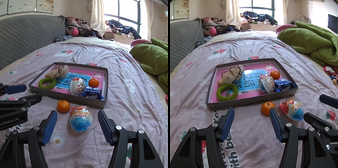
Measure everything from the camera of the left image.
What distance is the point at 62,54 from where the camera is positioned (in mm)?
612

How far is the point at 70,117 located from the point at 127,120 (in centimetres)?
16.8

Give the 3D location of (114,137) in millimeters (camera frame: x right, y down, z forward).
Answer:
(31, 52, 63)

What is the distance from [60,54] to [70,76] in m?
0.330

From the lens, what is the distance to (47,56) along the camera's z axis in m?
0.595

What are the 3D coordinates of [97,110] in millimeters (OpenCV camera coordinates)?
(41, 80, 240)

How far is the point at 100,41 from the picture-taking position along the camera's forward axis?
123.4 cm

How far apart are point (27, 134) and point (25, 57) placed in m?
0.867

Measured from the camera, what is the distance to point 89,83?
30.6 cm

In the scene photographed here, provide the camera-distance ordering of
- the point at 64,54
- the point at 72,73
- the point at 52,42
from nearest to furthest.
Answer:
the point at 72,73
the point at 64,54
the point at 52,42

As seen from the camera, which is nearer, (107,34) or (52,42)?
(52,42)

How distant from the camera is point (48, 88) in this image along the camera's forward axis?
28.7cm

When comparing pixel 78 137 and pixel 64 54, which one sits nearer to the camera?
pixel 78 137

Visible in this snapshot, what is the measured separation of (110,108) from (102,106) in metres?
0.031

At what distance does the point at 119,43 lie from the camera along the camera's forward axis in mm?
1250

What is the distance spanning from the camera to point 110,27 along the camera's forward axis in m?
2.159

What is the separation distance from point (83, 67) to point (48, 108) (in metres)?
0.279

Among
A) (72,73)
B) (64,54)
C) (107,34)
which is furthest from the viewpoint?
(107,34)

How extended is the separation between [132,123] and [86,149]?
152 millimetres

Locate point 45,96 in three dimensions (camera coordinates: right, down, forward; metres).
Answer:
(-0.141, 0.046, 0.273)

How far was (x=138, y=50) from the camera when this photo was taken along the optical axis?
1.959ft

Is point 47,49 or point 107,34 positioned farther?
point 107,34

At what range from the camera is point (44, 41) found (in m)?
1.025
